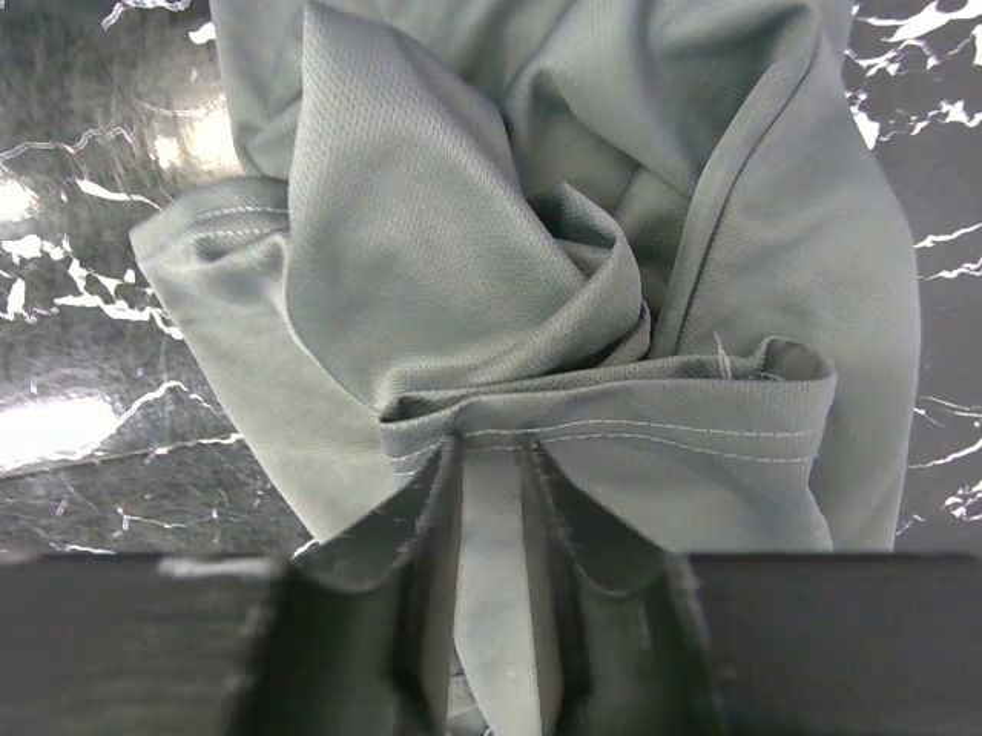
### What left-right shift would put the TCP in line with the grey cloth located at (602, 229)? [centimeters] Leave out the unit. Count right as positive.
+2.8

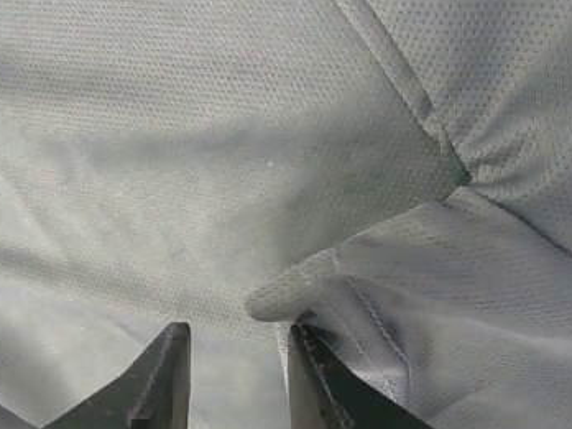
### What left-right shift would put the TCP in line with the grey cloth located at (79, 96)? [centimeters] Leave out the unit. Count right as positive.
-4.1

